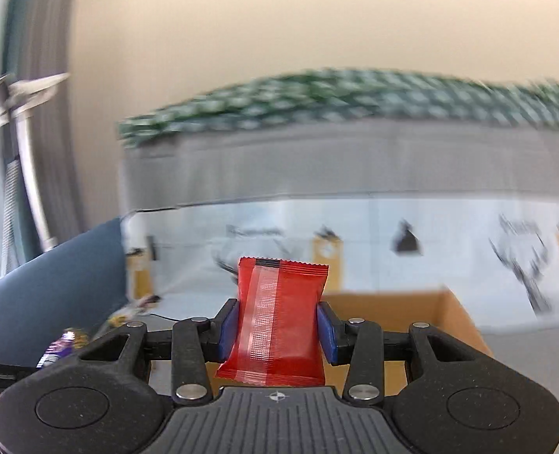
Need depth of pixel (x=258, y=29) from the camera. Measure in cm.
69 centimetres from the camera.
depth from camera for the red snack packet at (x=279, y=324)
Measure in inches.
It's roughly 5 inches from the lens.
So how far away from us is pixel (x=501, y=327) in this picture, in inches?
It's 16 inches away.
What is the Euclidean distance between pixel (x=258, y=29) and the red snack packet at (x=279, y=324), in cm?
Roughly 82 centimetres in a straight line.
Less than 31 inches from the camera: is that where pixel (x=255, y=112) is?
Yes
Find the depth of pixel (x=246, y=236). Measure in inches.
Around 25 inches.
